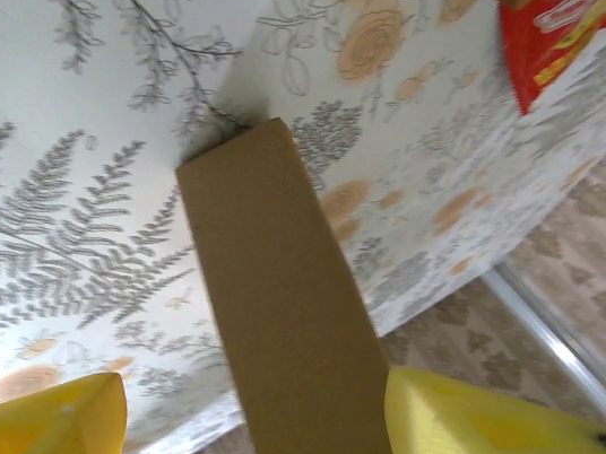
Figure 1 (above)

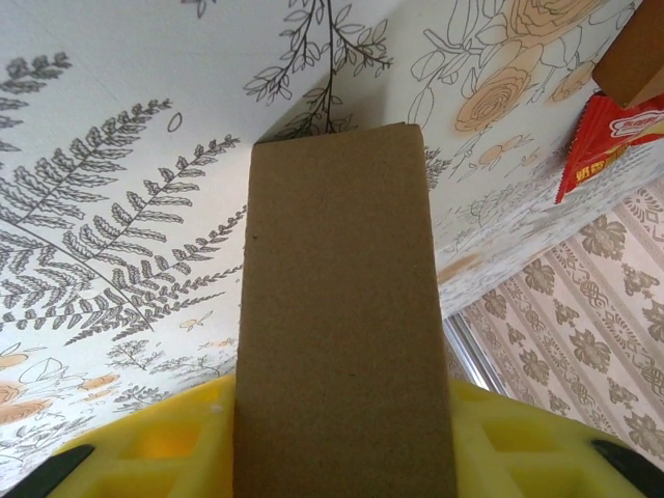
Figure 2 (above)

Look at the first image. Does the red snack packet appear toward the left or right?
right
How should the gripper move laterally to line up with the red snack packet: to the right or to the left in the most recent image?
right
